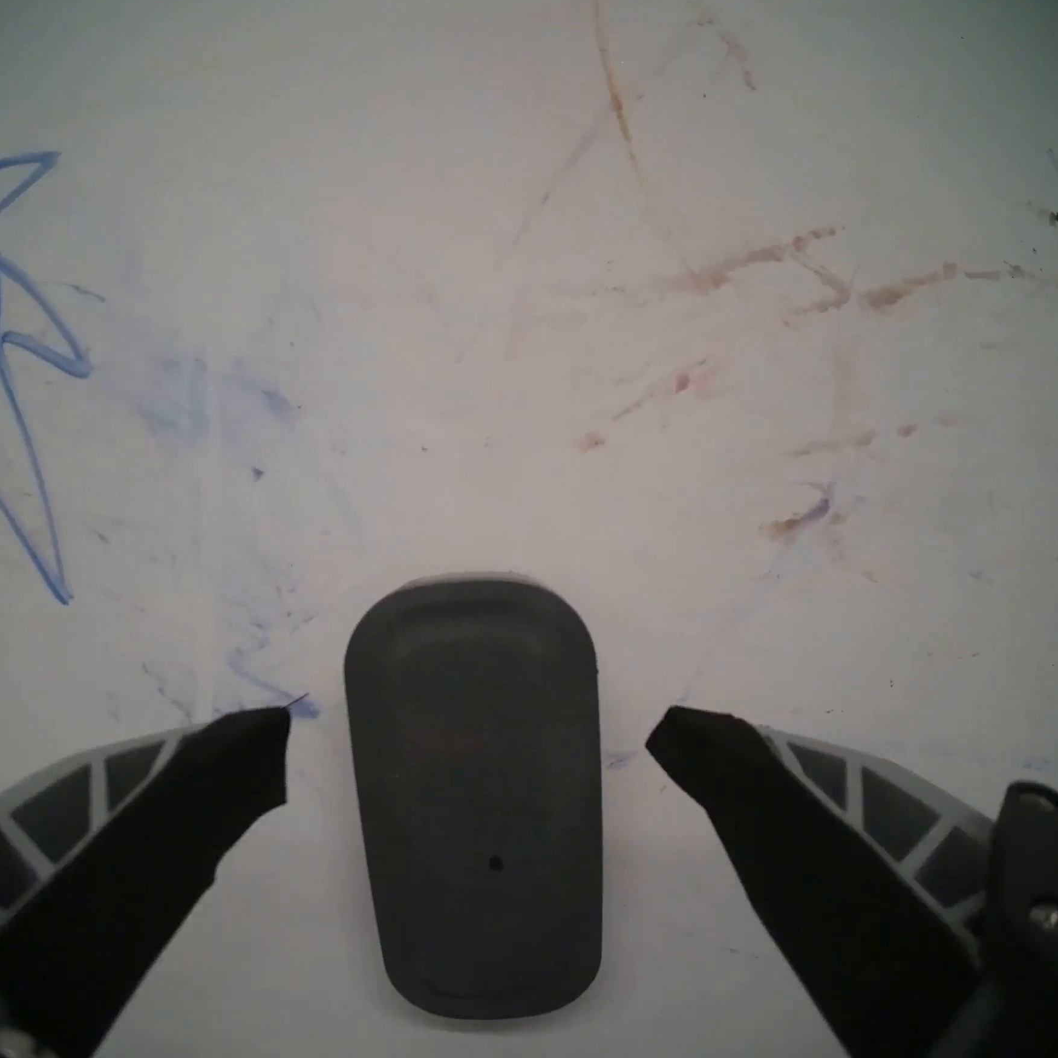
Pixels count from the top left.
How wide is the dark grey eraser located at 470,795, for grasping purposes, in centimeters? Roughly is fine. about 6 centimetres
